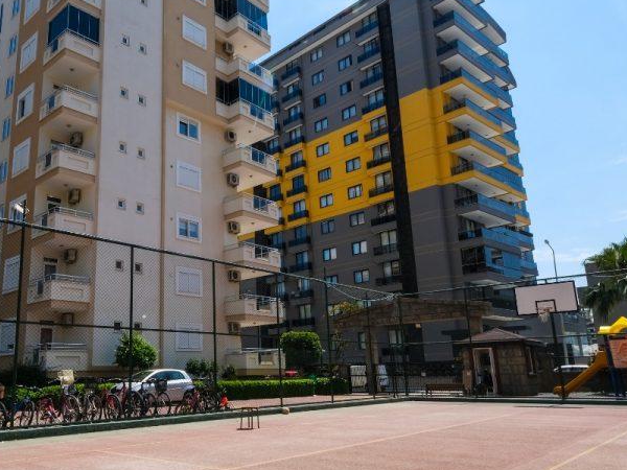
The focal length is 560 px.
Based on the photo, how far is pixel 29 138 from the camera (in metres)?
28.4

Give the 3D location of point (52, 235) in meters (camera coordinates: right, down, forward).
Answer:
(-12.28, 0.01, 24.70)

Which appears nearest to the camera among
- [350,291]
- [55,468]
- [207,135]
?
[55,468]

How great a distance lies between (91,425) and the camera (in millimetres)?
12180

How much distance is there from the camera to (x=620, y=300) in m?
39.3

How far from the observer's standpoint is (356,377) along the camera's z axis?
1344 inches

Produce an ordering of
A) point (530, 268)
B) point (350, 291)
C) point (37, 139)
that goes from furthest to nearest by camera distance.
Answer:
point (530, 268)
point (350, 291)
point (37, 139)

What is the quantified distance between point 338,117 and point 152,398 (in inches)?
1982

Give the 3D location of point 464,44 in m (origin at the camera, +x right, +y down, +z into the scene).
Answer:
(13.91, -18.31, 57.74)

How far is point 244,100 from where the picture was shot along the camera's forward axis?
37571 millimetres

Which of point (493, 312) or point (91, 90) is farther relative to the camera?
point (493, 312)

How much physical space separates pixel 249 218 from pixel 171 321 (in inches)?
376

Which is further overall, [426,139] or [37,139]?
[426,139]

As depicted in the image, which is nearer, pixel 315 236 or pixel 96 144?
pixel 96 144

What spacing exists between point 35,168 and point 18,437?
66.7 feet

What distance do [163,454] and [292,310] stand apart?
171 feet

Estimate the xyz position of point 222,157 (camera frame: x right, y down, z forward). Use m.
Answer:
(-6.15, -5.14, 36.54)

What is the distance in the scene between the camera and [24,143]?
28.7 metres

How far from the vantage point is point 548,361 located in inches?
1061

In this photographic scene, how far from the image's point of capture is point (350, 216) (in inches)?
2315

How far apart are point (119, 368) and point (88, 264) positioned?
17.4ft

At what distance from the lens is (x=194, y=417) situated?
49.1 ft

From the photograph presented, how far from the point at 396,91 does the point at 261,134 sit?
74.0 ft
